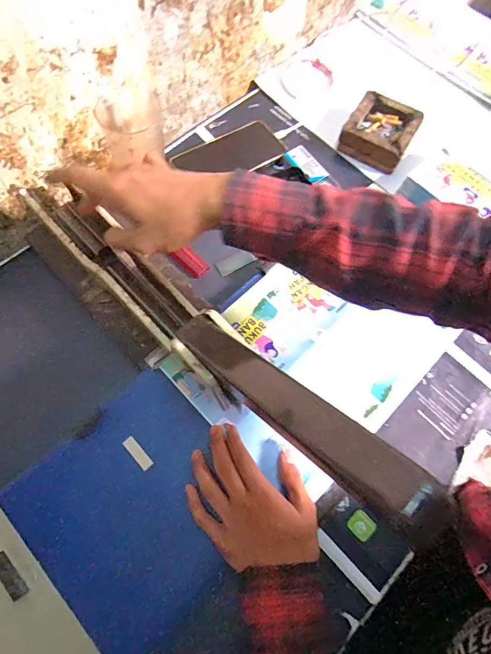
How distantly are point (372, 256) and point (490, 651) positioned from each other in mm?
313

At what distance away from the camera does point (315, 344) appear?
44.4cm

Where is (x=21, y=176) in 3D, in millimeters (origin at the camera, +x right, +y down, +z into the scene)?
(-274, -185, 461)

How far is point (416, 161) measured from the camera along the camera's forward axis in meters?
0.54

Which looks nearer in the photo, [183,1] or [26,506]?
[26,506]

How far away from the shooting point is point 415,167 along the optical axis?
53.8cm

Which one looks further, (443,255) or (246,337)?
(246,337)

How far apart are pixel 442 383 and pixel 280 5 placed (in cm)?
59.0

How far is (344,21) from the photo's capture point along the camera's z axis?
693 mm

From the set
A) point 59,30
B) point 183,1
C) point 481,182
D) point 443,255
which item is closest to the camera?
point 443,255

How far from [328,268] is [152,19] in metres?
0.39

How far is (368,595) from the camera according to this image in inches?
15.26

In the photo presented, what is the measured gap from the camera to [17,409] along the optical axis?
432 mm

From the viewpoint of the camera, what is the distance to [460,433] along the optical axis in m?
0.45

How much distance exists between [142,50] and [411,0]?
562mm

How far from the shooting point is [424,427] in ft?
1.47

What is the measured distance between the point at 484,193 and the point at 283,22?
40.6 centimetres

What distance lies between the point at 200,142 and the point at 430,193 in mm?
346

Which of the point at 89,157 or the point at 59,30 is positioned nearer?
the point at 59,30

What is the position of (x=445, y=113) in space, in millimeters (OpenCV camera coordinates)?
(317, -338, 596)

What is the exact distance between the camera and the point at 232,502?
0.37 meters

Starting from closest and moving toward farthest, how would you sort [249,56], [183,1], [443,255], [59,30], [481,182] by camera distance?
[443,255] < [59,30] < [183,1] < [481,182] < [249,56]

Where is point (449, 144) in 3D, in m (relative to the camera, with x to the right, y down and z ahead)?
(0.299, -0.268, 0.552)
